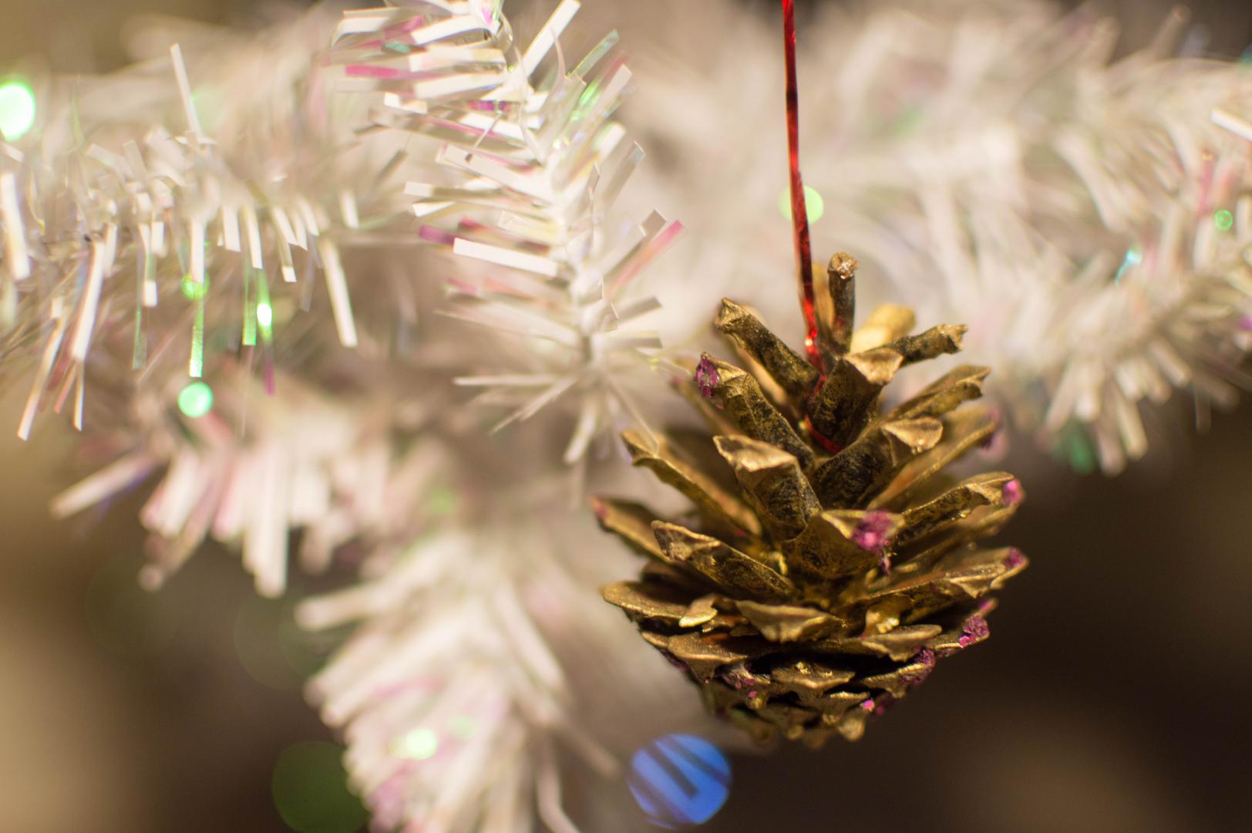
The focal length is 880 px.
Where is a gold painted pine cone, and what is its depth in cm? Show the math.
Location: (819, 525)
Endpoints: (752, 732), (890, 307)
Apparent size = √((890 - 752)² + (732 - 307)²) = 447 px
Physical size ≈ 4.8 cm
Depth = focal length · physical size / apparent size = 880 · 4.8 / 447 = 9.4 cm
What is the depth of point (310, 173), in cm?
11.0
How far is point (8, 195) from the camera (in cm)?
9.6
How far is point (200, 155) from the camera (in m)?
0.102
